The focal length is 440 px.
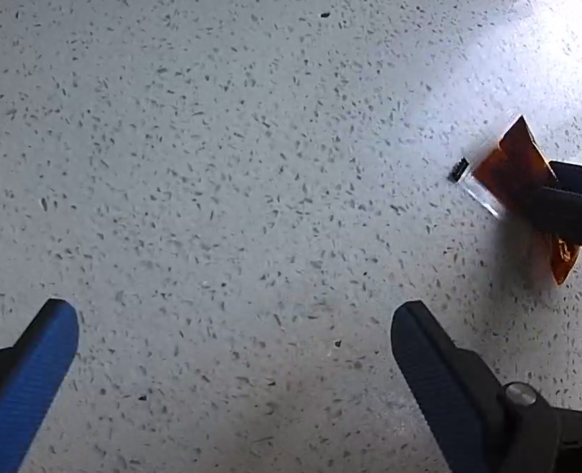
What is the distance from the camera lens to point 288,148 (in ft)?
0.549

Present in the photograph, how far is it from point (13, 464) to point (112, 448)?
3.25 inches

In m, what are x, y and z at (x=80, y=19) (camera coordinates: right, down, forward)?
(-0.096, -0.100, 0.166)

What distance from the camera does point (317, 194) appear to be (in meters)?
0.166

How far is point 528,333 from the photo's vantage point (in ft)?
0.551

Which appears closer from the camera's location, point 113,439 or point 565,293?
point 113,439

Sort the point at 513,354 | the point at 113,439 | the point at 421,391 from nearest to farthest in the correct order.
1. the point at 421,391
2. the point at 113,439
3. the point at 513,354

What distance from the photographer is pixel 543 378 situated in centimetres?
16.6

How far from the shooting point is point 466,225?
0.562ft

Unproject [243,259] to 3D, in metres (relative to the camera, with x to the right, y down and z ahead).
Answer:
(-0.017, 0.008, 0.158)

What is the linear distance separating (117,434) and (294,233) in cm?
10.2

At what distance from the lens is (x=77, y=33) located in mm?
165

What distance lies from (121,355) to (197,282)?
39mm

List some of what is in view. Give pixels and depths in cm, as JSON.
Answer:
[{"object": "sachet", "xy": [509, 166], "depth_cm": 17.1}]

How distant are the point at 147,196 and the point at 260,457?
10.8cm

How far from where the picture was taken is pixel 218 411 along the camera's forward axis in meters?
0.149

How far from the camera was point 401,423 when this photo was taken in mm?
156

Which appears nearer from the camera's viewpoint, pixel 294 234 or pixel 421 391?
pixel 421 391
